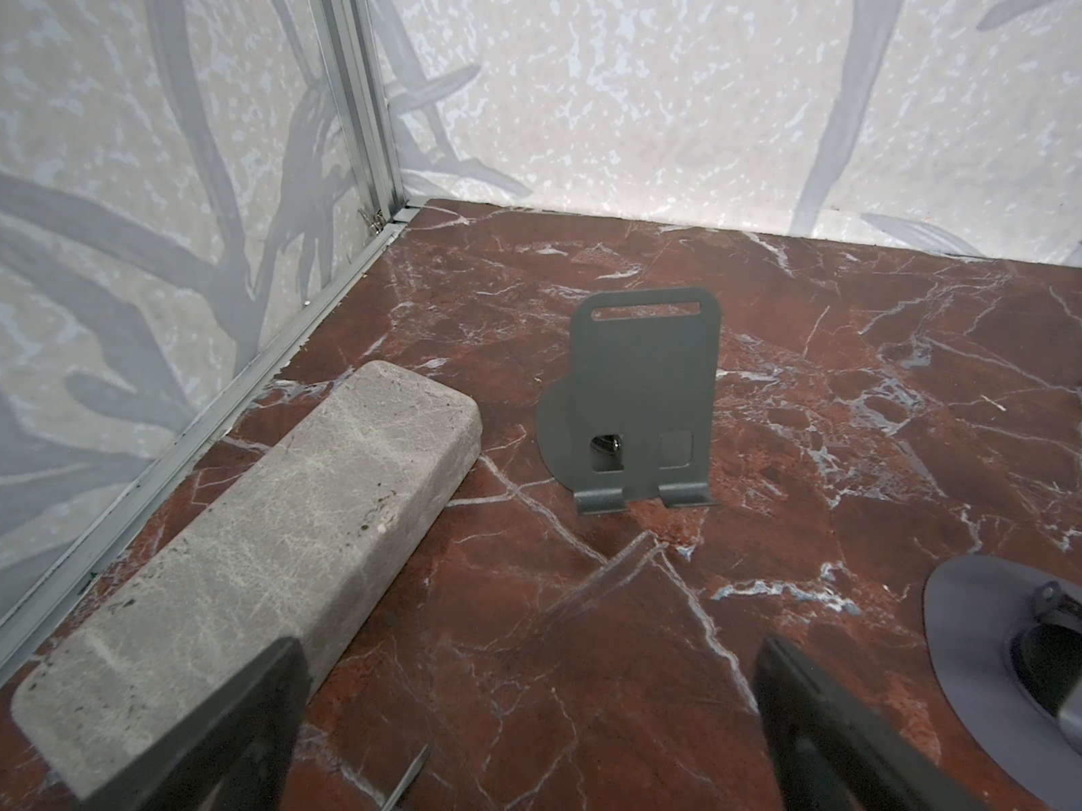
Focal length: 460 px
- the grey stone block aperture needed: 3 inches
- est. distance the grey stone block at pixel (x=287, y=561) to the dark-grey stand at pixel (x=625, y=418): 5 inches
